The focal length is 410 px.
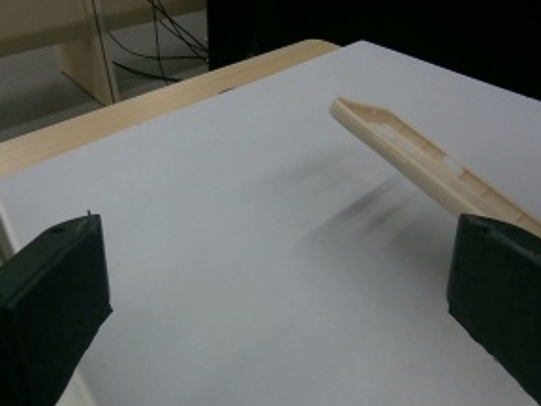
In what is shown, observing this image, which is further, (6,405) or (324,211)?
(324,211)

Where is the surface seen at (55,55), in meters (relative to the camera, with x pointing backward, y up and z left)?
(-2.179, 0.816, 1.190)

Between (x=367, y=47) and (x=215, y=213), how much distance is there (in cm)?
41.3

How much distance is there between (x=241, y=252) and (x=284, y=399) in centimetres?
11.2

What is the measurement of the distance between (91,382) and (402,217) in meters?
0.262

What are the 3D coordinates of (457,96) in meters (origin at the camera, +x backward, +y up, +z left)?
(-0.511, 0.130, -0.227)

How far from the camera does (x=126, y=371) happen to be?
23.3cm

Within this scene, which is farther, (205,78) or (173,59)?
(173,59)

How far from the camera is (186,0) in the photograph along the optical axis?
1670 millimetres

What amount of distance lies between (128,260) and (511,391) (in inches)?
10.20

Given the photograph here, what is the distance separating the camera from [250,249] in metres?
0.312

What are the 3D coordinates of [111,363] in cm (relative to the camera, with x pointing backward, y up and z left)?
(-23.5, -9.5, 9.4)

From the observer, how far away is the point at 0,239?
22.8cm

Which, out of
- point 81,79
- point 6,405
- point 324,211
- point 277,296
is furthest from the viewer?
point 81,79

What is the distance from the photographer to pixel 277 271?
297 millimetres

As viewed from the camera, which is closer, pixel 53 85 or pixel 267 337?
pixel 267 337

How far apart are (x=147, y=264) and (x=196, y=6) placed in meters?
1.685

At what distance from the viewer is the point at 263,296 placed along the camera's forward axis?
0.280 m

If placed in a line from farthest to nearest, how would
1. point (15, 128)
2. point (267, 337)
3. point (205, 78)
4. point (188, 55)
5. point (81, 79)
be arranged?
point (188, 55)
point (81, 79)
point (15, 128)
point (205, 78)
point (267, 337)

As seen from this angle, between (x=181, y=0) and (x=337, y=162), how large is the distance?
1.542 metres

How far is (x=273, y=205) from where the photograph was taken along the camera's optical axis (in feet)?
1.150

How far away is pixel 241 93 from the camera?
1.640 feet

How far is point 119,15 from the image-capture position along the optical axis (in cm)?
154.7
